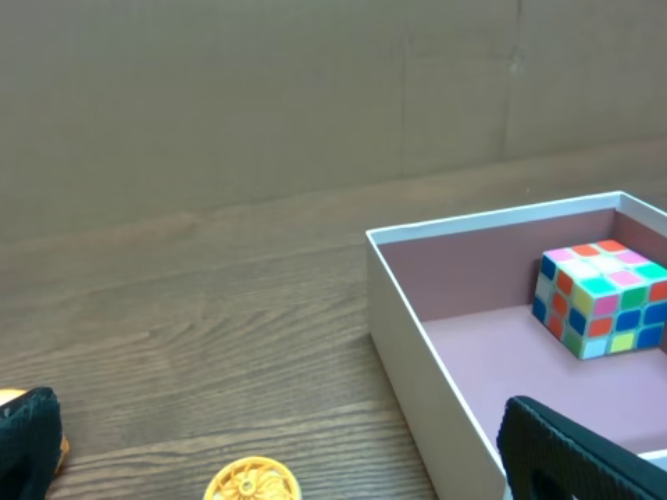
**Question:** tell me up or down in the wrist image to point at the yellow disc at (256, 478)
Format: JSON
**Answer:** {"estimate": "down"}

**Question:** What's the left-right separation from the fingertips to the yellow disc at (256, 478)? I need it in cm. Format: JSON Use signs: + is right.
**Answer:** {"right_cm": -1.4}

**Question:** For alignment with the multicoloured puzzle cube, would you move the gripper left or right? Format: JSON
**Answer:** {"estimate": "right"}

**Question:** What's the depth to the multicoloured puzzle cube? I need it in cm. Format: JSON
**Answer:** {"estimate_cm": 28.2}

